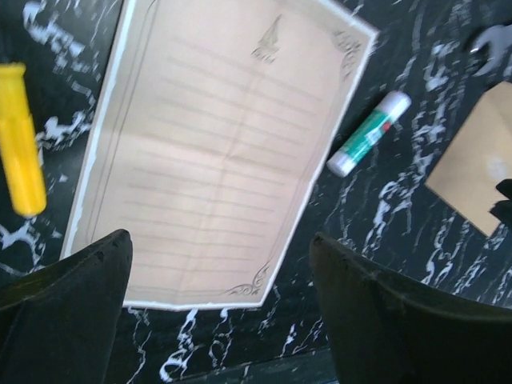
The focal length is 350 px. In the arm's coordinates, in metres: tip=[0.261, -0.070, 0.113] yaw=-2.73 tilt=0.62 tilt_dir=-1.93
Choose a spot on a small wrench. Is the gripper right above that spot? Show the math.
Small wrench: at (498, 36)
Going straight down, the gripper lands at: (154, 164)
Gap right in the image ≈ 0.333 m
Gap up in the image ≈ 0.080 m
Image right, in the arm's axes = (cos(yaw), sin(yaw)) = (cos(-2.73), sin(-2.73)) = (-0.916, -0.400)
Image up, in the arm's axes = (-sin(yaw), cos(yaw)) = (0.400, -0.916)
Move = gap right × image right + gap up × image up = 0.333 × (-0.916, -0.400) + 0.080 × (0.400, -0.916) = (-0.273, -0.206) m
Target = tip + move = (0.261, -0.070) + (-0.273, -0.206) = (-0.012, -0.276) m
Distance to move = √((-0.273)² + (-0.206)²) = 0.342 m
Lined up (within 0.02 m)? 0.342 ≥ 0.02, so no
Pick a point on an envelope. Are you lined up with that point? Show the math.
Envelope: at (506, 146)
Going straight down, the gripper lands at: (154, 164)
Gap right in the image ≈ 0.437 m
Gap up in the image ≈ -0.042 m (as if seen from straight overhead; perspective puts the point's pixel above the landing spot)
Image right, in the arm's axes = (cos(yaw), sin(yaw)) = (cos(-2.73), sin(-2.73)) = (-0.916, -0.400)
Image up, in the arm's axes = (-sin(yaw), cos(yaw)) = (0.400, -0.916)
Move = gap right × image right + gap up × image up = 0.437 × (-0.916, -0.400) + (-0.042) × (0.400, -0.916) = (-0.417, -0.136) m
Target = tip + move = (0.261, -0.070) + (-0.417, -0.136) = (-0.156, -0.206) m
Distance to move = √((-0.417)² + (-0.136)²) = 0.439 m
Lined up (within 0.02 m)? 0.439 ≥ 0.02, so no
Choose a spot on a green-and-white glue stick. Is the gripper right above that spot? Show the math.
Green-and-white glue stick: at (394, 104)
Going straight down, the gripper lands at: (154, 164)
Gap right in the image ≈ 0.200 m
Gap up in the image ≈ 0.027 m
Image right, in the arm's axes = (cos(yaw), sin(yaw)) = (cos(-2.73), sin(-2.73)) = (-0.916, -0.400)
Image up, in the arm's axes = (-sin(yaw), cos(yaw)) = (0.400, -0.916)
Move = gap right × image right + gap up × image up = 0.200 × (-0.916, -0.400) + 0.027 × (0.400, -0.916) = (-0.172, -0.105) m
Target = tip + move = (0.261, -0.070) + (-0.172, -0.105) = (0.089, -0.175) m
Distance to move = √((-0.172)² + (-0.105)²) = 0.202 m
Lined up (within 0.02 m)? 0.202 ≥ 0.02, so no
